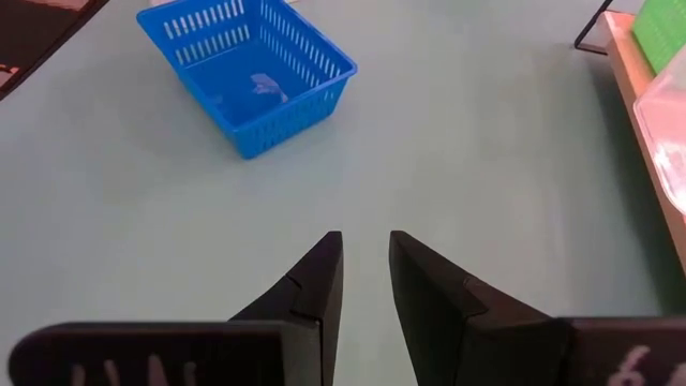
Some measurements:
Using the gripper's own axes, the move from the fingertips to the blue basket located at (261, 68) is 86 millimetres to the left, 49 millimetres up and 253 millimetres forward.
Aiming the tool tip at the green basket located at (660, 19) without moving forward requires 273 millimetres to the right and 90 millimetres up.
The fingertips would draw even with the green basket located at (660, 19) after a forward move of 249 millimetres.
